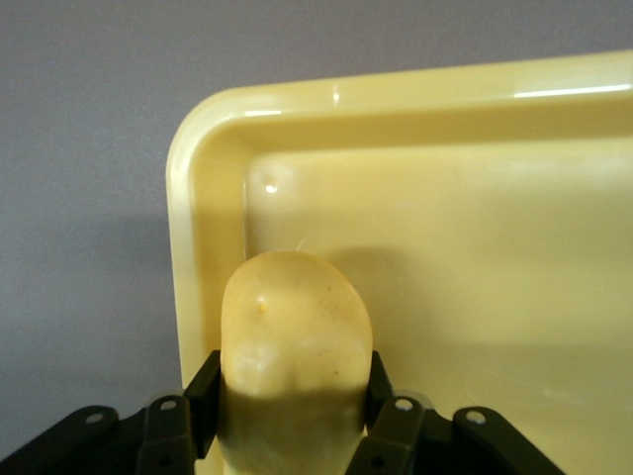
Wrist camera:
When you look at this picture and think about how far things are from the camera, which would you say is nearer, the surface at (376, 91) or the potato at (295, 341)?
potato at (295, 341)
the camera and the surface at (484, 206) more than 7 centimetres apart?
Yes
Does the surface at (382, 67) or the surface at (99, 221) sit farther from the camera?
surface at (99, 221)
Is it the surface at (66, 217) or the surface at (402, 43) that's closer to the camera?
surface at (402, 43)
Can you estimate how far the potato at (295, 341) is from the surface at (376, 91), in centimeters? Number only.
9.7
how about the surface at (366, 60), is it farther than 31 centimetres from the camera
No
